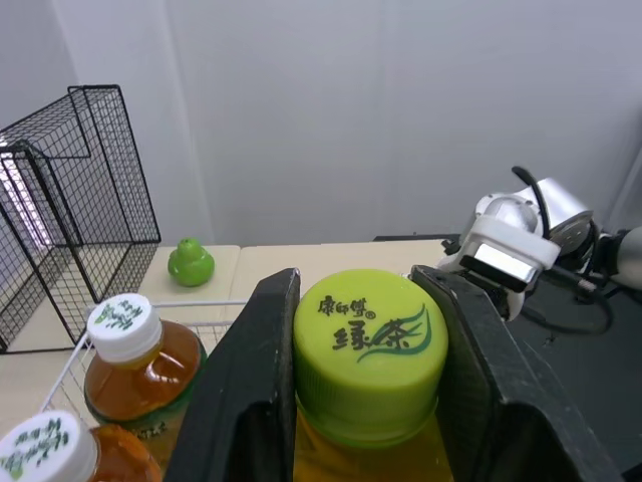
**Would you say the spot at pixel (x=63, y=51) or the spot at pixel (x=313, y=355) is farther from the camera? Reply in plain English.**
The spot at pixel (x=63, y=51), by depth.

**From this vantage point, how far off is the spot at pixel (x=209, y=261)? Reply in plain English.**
I'd estimate 600 millimeters.

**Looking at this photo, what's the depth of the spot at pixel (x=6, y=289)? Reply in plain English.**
About 626 millimeters from the camera.

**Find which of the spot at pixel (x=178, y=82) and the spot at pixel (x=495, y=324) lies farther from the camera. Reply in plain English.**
The spot at pixel (x=178, y=82) is further.

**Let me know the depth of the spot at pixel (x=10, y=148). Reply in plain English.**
About 369 millimeters from the camera.

